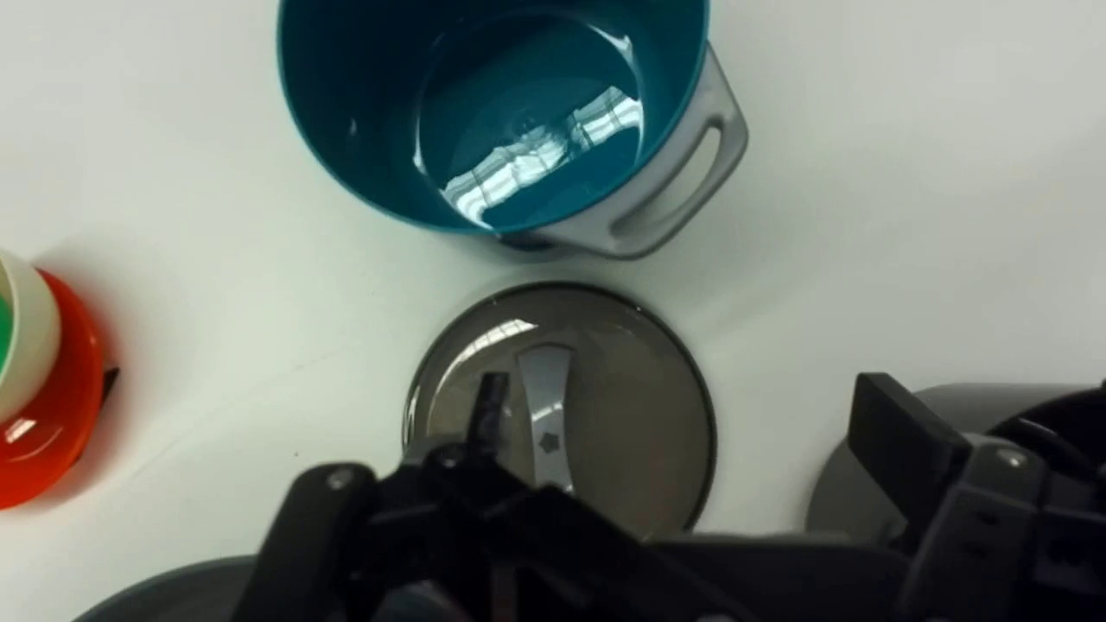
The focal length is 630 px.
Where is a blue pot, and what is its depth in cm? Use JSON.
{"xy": [518, 112], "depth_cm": 24.1}
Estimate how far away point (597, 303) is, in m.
0.229
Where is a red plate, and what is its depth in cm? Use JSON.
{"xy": [65, 441], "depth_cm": 23.7}
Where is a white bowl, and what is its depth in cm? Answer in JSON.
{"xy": [34, 327], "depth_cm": 22.0}
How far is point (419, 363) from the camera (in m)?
0.236
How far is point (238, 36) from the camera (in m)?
0.261
